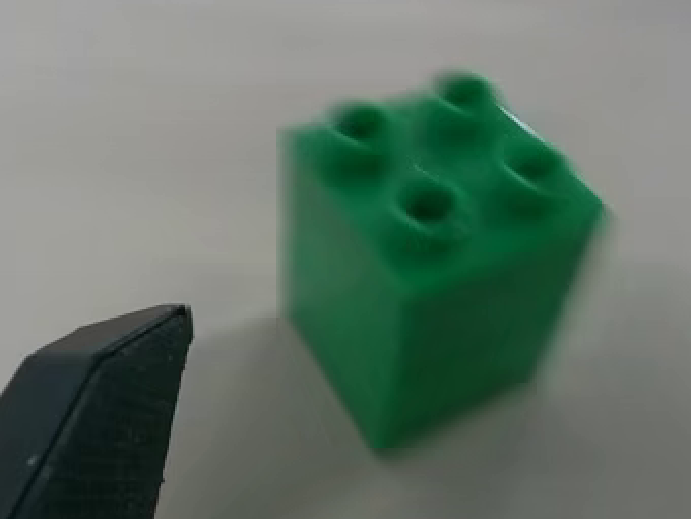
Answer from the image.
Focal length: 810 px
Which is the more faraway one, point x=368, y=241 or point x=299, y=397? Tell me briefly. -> Between point x=368, y=241 and point x=299, y=397, the more distant from the lens is point x=299, y=397.
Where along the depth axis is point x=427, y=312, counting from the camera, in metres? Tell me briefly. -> The camera is separated from point x=427, y=312 by 0.099 m.
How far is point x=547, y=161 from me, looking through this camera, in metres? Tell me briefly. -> Point x=547, y=161 sits 0.106 m from the camera.
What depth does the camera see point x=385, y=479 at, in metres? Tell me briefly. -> Looking through the camera, point x=385, y=479 is about 0.116 m away.
